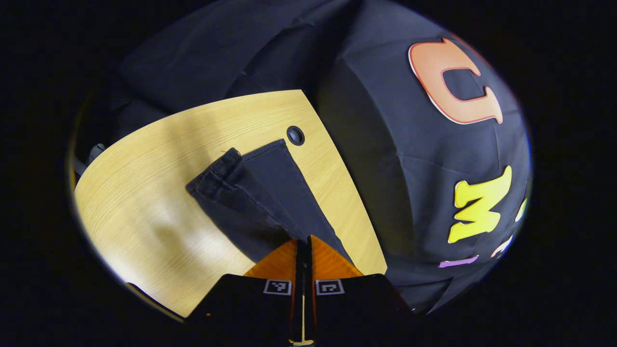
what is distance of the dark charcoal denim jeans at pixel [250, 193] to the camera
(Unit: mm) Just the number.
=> 225
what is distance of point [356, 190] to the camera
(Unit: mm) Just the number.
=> 510
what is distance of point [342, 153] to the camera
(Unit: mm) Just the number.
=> 464
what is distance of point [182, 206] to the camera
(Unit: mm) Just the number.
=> 153
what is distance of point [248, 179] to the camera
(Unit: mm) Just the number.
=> 229
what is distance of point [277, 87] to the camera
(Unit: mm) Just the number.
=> 452
